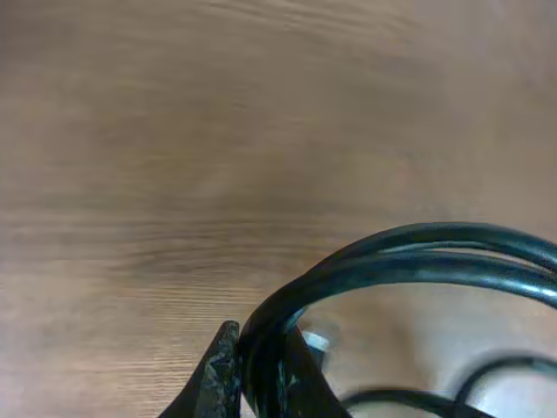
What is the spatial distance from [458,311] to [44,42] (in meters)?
0.342

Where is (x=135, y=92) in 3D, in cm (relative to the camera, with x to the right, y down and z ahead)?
(-9.1, -7.4, 23.6)

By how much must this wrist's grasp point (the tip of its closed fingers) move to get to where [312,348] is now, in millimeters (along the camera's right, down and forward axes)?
(28, 63, 165)

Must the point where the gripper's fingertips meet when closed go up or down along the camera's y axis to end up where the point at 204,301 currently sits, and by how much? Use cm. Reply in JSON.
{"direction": "down", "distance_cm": 2.6}

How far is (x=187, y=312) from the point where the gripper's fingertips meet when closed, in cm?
15.7

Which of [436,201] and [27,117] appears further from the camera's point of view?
[436,201]

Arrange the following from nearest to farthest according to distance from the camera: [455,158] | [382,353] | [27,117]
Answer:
[27,117], [382,353], [455,158]

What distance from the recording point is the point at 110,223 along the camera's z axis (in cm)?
22.9

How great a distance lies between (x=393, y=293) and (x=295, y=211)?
9.6 cm

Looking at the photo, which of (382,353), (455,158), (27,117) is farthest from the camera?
(455,158)

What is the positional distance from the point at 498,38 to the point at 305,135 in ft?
0.631

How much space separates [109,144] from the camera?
0.756ft

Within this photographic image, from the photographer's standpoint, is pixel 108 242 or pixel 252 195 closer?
pixel 108 242

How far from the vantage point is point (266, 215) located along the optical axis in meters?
0.255

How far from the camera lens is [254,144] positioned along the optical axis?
0.256m

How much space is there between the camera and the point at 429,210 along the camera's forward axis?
29.0cm

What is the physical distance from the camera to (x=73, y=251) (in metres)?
0.222

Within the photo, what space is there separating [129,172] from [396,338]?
0.220 metres

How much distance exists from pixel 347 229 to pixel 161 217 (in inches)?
5.04

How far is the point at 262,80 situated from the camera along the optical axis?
0.259m

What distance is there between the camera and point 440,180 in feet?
0.964

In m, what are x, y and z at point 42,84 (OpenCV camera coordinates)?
(-0.143, -0.075, 0.221)

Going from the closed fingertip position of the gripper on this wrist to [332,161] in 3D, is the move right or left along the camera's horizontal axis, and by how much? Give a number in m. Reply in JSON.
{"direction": "right", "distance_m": 0.042}

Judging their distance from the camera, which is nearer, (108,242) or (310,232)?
(108,242)

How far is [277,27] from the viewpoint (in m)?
0.264

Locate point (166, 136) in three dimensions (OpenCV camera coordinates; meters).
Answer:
(-0.072, -0.047, 0.240)

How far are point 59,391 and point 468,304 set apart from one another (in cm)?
29.0
